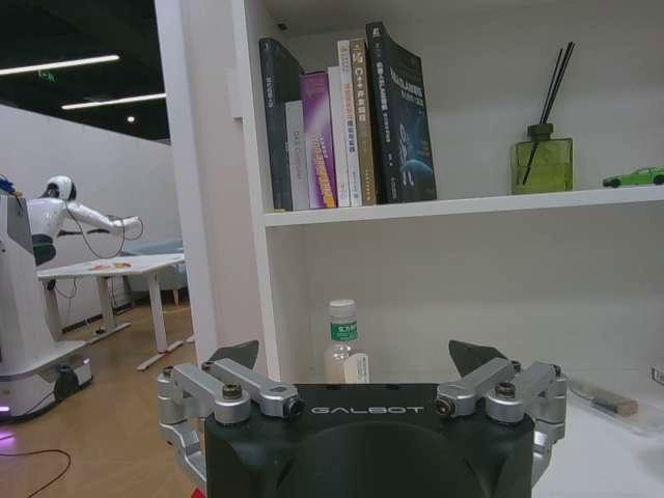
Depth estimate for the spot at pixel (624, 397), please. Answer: 2.1 feet
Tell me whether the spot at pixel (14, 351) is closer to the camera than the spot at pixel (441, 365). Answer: no
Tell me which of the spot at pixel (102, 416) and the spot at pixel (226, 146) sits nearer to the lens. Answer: the spot at pixel (226, 146)
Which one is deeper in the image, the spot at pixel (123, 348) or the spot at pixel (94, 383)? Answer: the spot at pixel (123, 348)
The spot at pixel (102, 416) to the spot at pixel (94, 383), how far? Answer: 2.0 feet
